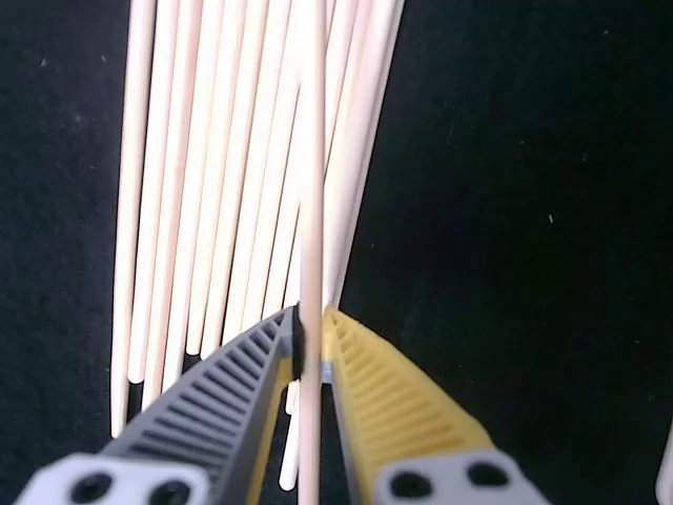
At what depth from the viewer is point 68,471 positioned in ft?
0.232

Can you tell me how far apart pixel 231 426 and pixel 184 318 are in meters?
0.070

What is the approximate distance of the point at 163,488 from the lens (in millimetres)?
69

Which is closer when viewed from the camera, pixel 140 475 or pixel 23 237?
pixel 140 475

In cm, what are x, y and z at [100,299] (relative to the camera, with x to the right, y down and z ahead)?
(-7.0, 1.7, 14.9)

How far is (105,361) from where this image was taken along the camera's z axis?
15.7 centimetres

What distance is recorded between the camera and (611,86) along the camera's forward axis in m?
0.125

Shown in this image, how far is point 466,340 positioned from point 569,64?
83 mm

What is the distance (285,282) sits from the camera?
14.7 cm

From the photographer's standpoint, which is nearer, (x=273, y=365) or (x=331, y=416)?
(x=273, y=365)

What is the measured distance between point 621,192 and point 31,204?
0.170 m

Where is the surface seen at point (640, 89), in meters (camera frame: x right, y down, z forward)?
(0.083, -0.041, 0.125)

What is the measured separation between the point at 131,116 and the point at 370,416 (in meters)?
0.100

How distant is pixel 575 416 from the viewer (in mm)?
159

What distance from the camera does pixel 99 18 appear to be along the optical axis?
0.409 feet

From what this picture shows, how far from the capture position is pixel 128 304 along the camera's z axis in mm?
149

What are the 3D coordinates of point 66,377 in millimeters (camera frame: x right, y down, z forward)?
(-86, 44, 159)

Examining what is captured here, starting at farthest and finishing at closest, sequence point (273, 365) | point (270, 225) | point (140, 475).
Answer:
point (270, 225)
point (273, 365)
point (140, 475)

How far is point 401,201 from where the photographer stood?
13.7 centimetres

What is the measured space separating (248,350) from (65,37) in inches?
3.76

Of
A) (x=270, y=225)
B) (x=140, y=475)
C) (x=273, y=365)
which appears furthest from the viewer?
(x=270, y=225)

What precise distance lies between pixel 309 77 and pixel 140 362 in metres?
0.104
